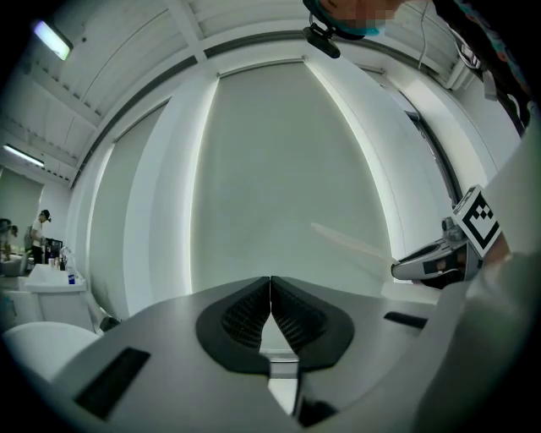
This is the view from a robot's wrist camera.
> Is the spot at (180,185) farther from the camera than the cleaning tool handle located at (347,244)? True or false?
True
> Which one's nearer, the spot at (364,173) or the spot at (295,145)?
The spot at (364,173) is closer.
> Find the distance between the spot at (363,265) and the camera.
Estimated at 38.1 cm.
